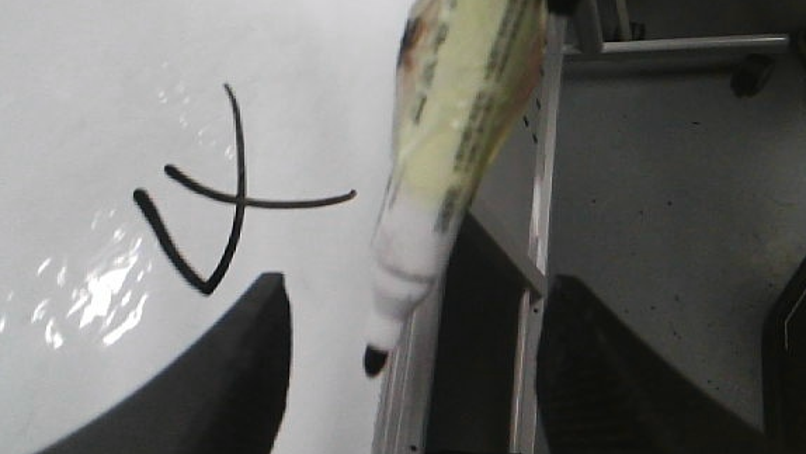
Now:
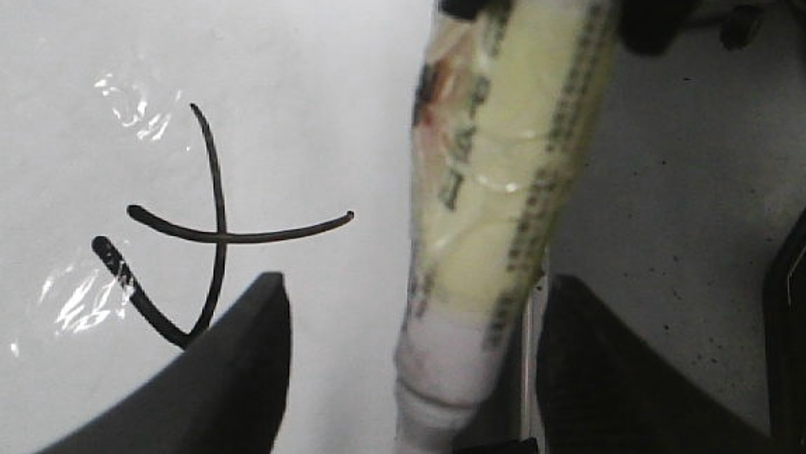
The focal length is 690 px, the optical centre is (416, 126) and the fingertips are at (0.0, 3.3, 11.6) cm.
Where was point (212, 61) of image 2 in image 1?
[245, 49]
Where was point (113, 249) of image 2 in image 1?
[149, 201]
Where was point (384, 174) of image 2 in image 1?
[384, 161]
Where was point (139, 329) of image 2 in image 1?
[166, 271]
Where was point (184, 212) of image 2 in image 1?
[211, 175]
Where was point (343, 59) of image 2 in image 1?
[357, 57]
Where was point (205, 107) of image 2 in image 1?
[236, 88]
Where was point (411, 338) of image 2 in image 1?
[383, 225]
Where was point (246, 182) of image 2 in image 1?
[265, 154]
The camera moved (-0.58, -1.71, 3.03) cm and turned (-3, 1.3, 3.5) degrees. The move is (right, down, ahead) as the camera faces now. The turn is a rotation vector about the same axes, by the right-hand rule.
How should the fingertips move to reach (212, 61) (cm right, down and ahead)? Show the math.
Same point in image 1: (245, 49)
Lens distortion: small
Without the rotation = (245, 49) rotated by (3, -1.3, -3.5) degrees = (221, 23)
Parallax in y = 23 - 61 = -38 px
Pixels from centre = 23 - 126 = -103 px
Depth = (focal length × move down - pixels from centre × move ahead) / parallax = (690 × (-1.71) - (-103) × 3.03) / (-38) = (-1179.9 - (-312.09)) / (-38) = -867.81 / (-38) = 22.8 cm
Right of the camera = (x - centre x) × depth / focal length = (212 - 416) × 22.8 / 690 = -6.7 cm
Down from the camera = (y - centre y) × depth / focal length = (61 - 126) × 22.8 / 690 = -2.1 cm
Offset = (right, down, depth) - fingertips = (-6.7, -2.1, 22.8) - (0.0, 3.3, 11.6) = (-6.7, -5.4, 11.2) cm
Between the fingers? no
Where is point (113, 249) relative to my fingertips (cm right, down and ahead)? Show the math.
Same point in image 1: (149, 201)
Lens distortion: small
Without the rotation = (149, 201) rotated by (3, -1.3, -3.5) degrees = (136, 182)
Parallax in y = 182 - 249 = -67 px
Pixels from centre = 182 - 126 = 56 px
Depth = (focal length × move down - pixels from centre × move ahead) / parallax = (690 × (-1.71) - 56 × 3.03) / (-67) = (-1179.9 - 169.68) / (-67) = -1349.58 / (-67) = 20.1 cm
Right of the camera = (x - centre x) × depth / focal length = (113 - 416) × 20.1 / 690 = -8.8 cm
Down from the camera = (y - centre y) × depth / focal length = (249 - 126) × 20.1 / 690 = 3.6 cm
Offset = (right, down, depth) - fingertips = (-8.8, 3.6, 20.1) - (0.0, 3.3, 11.6) = (-8.8, 0.3, 8.5) cm
Between the fingers? no
